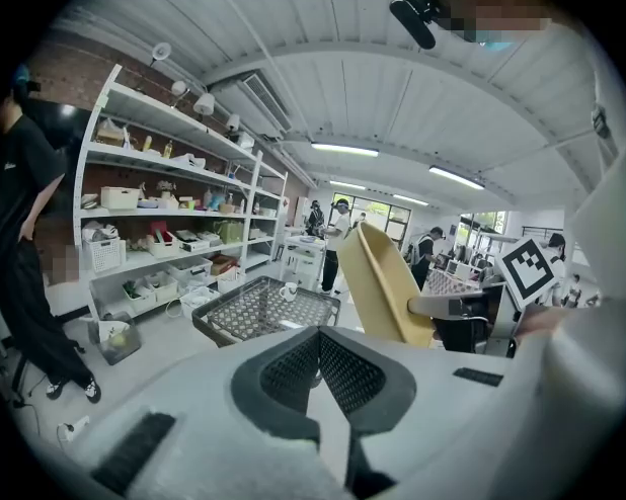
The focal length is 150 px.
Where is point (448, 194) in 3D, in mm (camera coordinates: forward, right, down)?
(3640, 4183, -1738)

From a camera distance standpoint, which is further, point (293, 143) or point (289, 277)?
point (293, 143)

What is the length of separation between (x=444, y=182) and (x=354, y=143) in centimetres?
263.8

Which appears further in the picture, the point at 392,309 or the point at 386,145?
the point at 386,145

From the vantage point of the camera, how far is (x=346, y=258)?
0.582ft

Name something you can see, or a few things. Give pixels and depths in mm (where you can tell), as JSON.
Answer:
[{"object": "tan container", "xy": [382, 287], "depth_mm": 134}, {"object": "mesh table", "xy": [257, 310]}]

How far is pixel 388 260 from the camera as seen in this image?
9.24 inches

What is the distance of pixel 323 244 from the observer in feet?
8.02

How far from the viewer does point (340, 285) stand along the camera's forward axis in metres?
2.85

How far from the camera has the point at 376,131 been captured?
217.2cm

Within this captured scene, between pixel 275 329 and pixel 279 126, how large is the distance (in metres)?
3.12

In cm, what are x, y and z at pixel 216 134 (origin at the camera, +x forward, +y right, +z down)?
(122.4, -101.7, -121.4)

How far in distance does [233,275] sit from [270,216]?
1.35 meters

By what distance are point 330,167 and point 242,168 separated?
10.262ft

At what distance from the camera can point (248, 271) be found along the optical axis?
2.69m

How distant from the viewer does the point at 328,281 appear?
2.42 m

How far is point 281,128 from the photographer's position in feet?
7.72

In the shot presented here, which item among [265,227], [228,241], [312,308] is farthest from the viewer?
[265,227]
